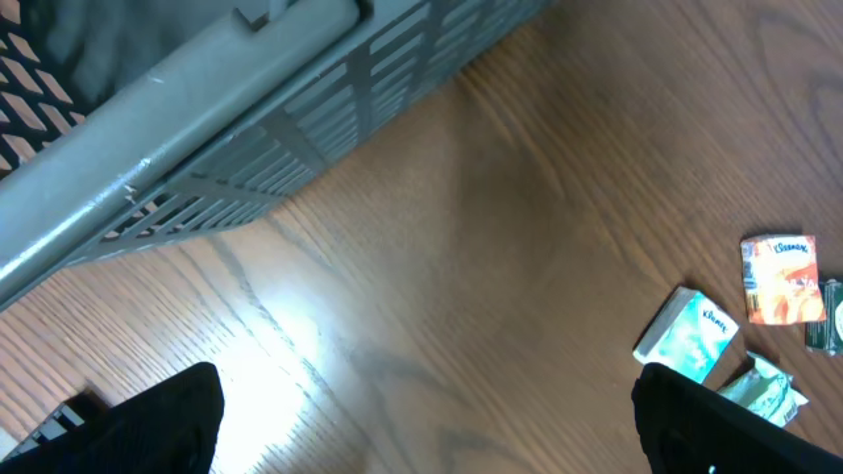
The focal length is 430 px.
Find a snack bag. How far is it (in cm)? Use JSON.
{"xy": [780, 256], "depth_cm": 35.4}
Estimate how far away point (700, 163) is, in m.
0.379
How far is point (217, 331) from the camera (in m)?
0.339
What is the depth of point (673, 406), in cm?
7.8
